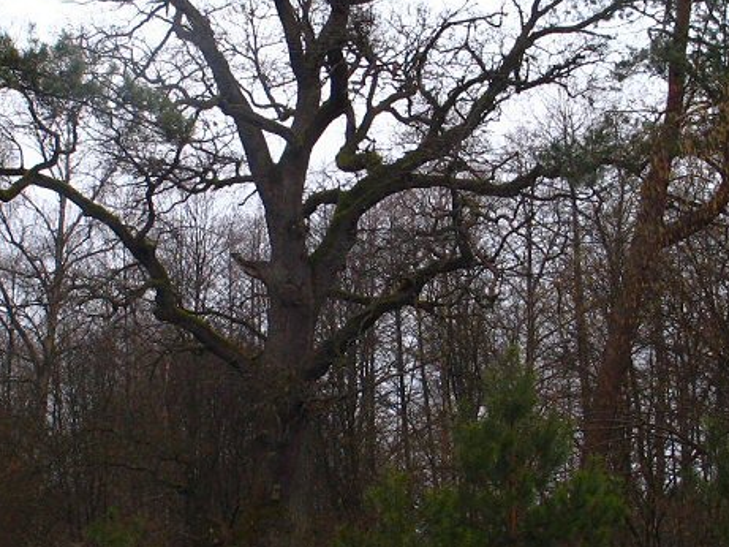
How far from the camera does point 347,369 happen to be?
840 inches

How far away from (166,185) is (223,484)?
235 inches

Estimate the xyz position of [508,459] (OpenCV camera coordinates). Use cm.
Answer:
(121, 156, 1048)

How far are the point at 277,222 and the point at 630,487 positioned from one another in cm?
544

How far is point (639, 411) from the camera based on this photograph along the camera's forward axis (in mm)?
15802

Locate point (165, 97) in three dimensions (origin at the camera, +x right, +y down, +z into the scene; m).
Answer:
(-2.22, -1.97, 13.67)

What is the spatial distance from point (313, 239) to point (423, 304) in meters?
7.10

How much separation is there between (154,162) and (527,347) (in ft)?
26.0

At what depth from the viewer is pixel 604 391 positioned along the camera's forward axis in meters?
14.5

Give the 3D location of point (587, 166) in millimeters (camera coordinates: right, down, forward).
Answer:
(2460, -1182, 13765)

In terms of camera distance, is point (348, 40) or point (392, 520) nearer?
point (392, 520)

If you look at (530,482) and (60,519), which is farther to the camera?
(60,519)

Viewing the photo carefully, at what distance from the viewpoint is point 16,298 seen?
29.7 metres

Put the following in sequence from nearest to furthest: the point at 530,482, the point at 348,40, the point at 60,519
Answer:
the point at 530,482 < the point at 348,40 < the point at 60,519

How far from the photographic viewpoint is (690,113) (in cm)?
1313

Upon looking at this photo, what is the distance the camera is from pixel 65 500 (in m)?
20.0

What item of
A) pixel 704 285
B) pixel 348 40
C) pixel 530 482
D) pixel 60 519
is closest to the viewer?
pixel 530 482

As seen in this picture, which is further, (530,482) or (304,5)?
(304,5)

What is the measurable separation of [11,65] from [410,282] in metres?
7.76

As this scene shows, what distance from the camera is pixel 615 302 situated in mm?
14182

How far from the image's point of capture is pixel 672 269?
12.9 m

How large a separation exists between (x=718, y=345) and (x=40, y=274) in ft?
60.8

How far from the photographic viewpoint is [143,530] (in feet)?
43.5
